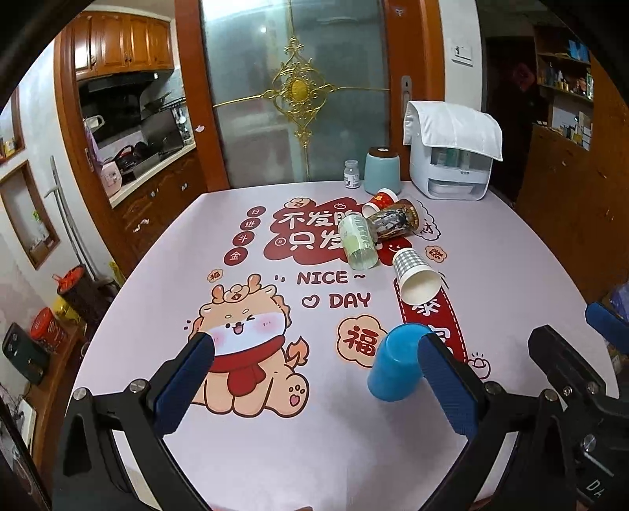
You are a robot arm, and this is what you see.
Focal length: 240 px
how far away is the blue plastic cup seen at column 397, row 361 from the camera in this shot Somewhere near 21.3 cm.
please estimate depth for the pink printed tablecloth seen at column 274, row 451 It's 22.9 cm away.
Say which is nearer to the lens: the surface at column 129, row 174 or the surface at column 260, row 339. The surface at column 260, row 339 is the nearer one.
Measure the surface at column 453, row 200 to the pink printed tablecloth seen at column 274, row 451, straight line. It comes to 78.8 cm.
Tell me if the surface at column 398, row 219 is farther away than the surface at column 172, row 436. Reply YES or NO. YES
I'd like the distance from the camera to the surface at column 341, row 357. Its depth is about 32.5 cm.
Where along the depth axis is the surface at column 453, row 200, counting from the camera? Approximately 65.9 cm.
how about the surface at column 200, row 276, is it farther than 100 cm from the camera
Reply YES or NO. NO
